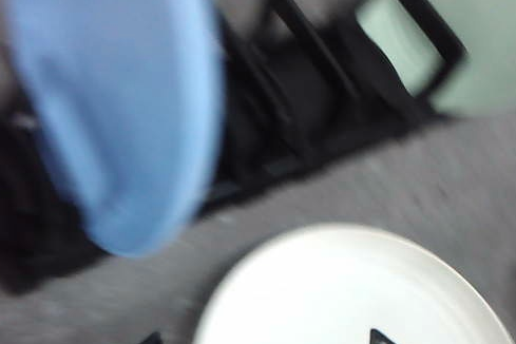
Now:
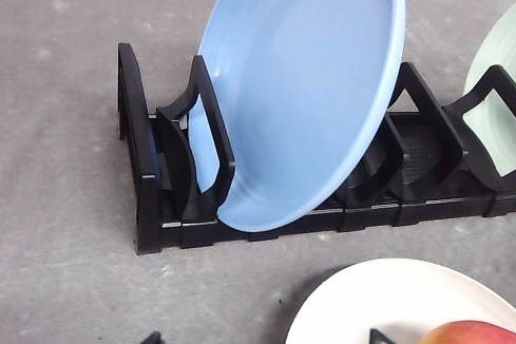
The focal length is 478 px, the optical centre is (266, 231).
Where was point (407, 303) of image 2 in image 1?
[323, 273]
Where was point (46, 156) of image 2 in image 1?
out of view
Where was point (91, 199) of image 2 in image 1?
out of view
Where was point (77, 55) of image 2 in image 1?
out of view
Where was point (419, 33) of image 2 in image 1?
out of view
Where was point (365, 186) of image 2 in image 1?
[256, 154]
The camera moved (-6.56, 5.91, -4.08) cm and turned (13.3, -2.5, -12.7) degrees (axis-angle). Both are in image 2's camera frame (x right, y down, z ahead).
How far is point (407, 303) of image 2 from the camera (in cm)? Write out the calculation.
In image 1: (323, 273)
Lens distortion: small
Without the rotation = (323, 273) rotated by (-13.3, 2.5, 12.7) degrees = (324, 404)
Shift in y = 404 - 303 = 101 px
Pixels from centre = 404 - 231 = 173 px
Depth = (focal length * move down - pixels from centre * move ahead) / shift = (478 * 5.91 - 173 * (-4.08)) / 101 = (2824.98 - (-705.84)) / 101 = 3530.82 / 101 = 35.0 cm
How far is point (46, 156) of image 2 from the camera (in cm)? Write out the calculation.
In image 1: out of view, so can't triangulate
Estimated depth ≈ 35.5 cm
